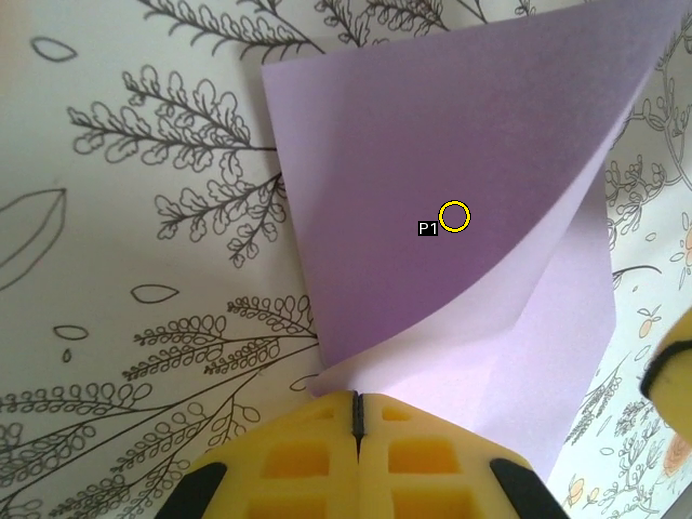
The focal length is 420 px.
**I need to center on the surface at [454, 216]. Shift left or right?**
right

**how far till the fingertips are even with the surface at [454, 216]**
0.012 meters

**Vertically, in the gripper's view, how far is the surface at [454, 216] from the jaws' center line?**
up 0.042 meters

